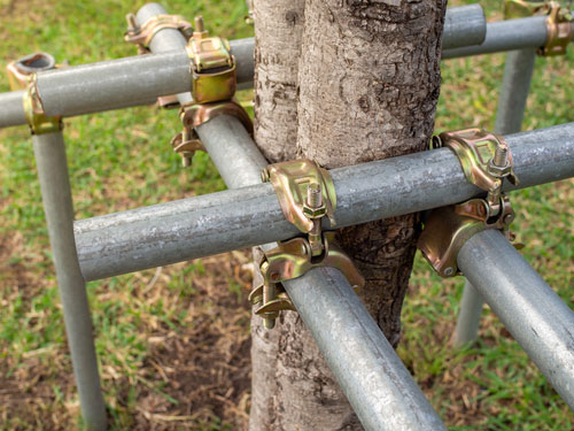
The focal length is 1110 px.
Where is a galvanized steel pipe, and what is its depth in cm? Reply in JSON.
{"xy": [502, 127], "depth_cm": 185.0}
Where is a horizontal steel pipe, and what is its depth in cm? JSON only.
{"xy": [375, 353], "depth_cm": 96.9}
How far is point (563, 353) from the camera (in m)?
0.959
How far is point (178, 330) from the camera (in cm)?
217.6
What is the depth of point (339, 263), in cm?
108.7
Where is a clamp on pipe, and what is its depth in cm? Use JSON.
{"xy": [300, 251], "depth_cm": 104.2}
